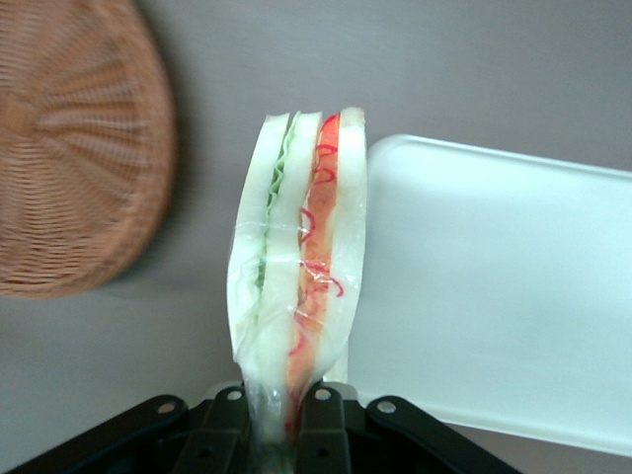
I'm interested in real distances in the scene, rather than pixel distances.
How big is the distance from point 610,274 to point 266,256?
331 millimetres

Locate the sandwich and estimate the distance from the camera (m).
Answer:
(296, 286), 0.133 m

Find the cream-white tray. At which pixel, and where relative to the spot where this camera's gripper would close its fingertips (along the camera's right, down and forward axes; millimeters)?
(494,286), offset (169, -12, 178)

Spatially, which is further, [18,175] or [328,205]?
[18,175]

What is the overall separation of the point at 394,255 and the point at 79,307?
0.320 meters

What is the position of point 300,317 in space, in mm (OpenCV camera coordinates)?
(-6, 25, 128)

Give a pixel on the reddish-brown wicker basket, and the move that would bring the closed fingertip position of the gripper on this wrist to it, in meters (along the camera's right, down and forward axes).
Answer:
[69, 148], offset (-0.197, -0.131, 0.155)

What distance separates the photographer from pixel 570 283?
1.094 feet

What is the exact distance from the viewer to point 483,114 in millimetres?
299

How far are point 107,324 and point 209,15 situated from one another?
30.8 cm

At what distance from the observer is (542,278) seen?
0.334 metres

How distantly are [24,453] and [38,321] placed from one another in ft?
0.637

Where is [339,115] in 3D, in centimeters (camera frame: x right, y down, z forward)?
(0.9, -5.8, 17.4)

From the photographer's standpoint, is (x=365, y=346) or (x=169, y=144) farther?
(x=365, y=346)

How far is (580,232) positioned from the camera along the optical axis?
0.319 metres

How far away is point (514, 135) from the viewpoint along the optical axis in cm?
30.2

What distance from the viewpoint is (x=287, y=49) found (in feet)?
0.970

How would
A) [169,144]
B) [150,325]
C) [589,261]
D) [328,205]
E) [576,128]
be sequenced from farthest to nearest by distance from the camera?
[150,325] → [589,261] → [576,128] → [169,144] → [328,205]

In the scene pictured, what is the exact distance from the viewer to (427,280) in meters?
0.346

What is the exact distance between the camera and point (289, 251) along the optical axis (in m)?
0.139
